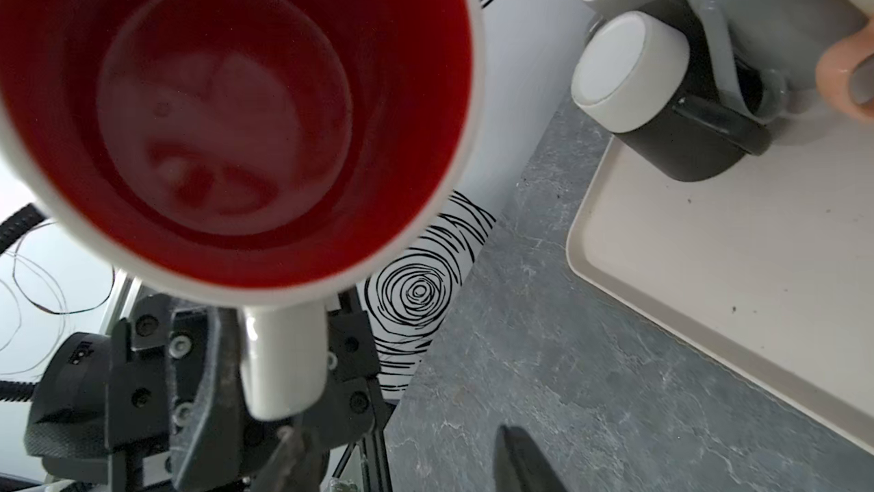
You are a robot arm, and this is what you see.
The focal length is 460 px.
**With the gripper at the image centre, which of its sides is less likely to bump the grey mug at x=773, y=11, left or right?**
left

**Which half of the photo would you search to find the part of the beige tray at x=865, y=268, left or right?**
right

